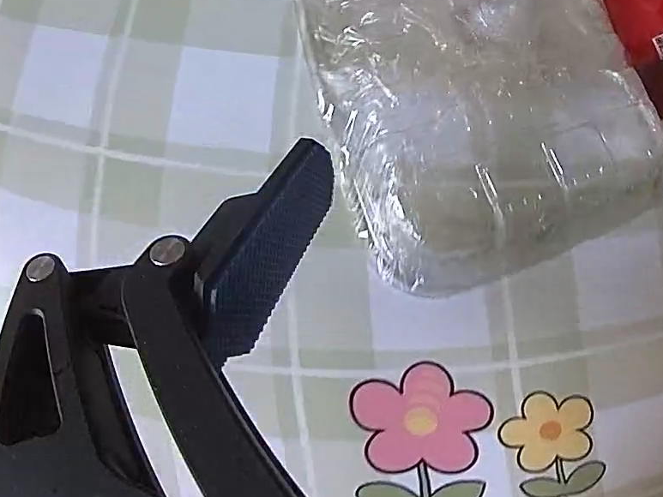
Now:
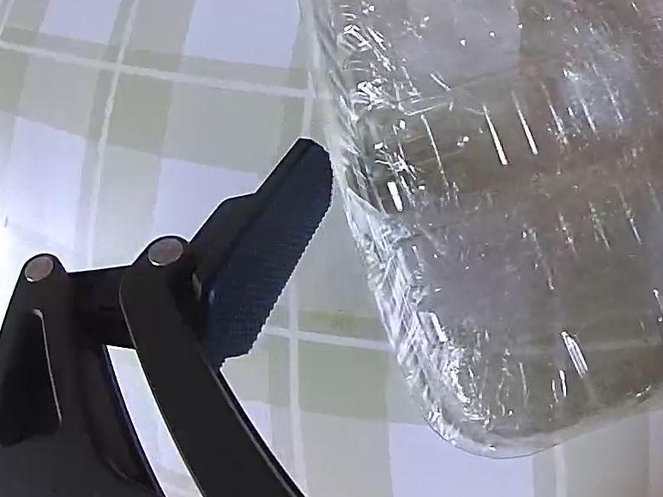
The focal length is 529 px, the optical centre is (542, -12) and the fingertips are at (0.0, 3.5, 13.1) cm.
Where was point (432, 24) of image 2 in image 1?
out of view
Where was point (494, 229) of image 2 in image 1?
[427, 88]
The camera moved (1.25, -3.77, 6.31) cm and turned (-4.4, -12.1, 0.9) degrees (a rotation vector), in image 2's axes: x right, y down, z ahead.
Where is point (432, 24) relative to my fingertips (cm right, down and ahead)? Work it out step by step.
Same point in image 1: out of view, so can't triangulate
Estimated depth ≈ 14.4 cm
Right of the camera = (x − centre x) × depth ÷ focal length = (432 − 542) × 14.4 ÷ 529 = -3.0 cm
Down from the camera = (y − centre y) × depth ÷ focal length = (24 − (-12)) × 14.4 ÷ 529 = 1.0 cm
Offset = (right, down, depth) − fingertips = (-3.0, 1.0, 14.4) − (0.0, 3.5, 13.1) = (-3.0, -2.5, 1.3) cm
Would closing now pinch that exact spot? no
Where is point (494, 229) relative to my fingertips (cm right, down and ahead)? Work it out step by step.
Same point in image 1: (427, 88)
Lens distortion: too large to triangulate
Estimated depth ≈ 12.1 cm
Right of the camera ≈ -1.2 cm
Down from the camera ≈ 6.0 cm
Offset = (right, down, depth) − fingertips = (-1.2, 6.0, 12.1) − (0.0, 3.5, 13.1) = (-1.2, 2.5, -1.0) cm
Would closing now pinch that exact spot? no
